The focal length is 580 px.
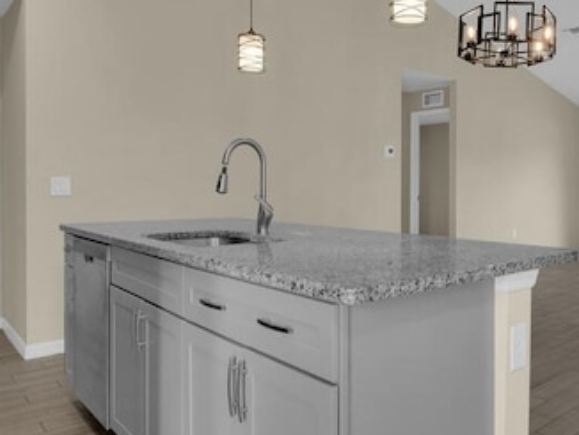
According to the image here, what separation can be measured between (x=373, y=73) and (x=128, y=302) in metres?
4.03

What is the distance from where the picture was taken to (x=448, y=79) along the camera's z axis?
6.68 m

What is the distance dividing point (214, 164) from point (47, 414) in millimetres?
2206

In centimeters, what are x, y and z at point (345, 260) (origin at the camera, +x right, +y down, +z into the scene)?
(17, 12, 168)

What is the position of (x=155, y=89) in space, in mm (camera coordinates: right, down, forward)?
(-975, -967, 4565)

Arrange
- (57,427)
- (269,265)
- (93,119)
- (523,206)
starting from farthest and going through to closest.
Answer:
(523,206) → (93,119) → (57,427) → (269,265)

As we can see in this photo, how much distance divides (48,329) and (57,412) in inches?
47.1

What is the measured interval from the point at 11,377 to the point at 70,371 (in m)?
0.81

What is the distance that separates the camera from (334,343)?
4.23ft

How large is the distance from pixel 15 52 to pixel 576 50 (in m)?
6.12

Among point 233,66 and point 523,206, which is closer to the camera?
point 233,66

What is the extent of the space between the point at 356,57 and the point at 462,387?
179 inches

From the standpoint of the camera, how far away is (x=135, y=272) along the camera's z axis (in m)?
2.36

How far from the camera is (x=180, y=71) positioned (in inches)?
183

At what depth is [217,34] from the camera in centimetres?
478

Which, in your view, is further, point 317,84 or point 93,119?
point 317,84

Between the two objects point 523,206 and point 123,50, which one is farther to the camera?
point 523,206

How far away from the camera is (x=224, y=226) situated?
3.08 m

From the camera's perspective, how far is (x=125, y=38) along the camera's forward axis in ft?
14.6

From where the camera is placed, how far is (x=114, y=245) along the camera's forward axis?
2.58 meters

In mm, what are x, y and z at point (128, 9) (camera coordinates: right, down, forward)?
(-1142, -1523, 4439)

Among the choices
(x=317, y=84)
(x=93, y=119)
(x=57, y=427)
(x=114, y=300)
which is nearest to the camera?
(x=114, y=300)

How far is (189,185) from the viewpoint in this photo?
15.5ft
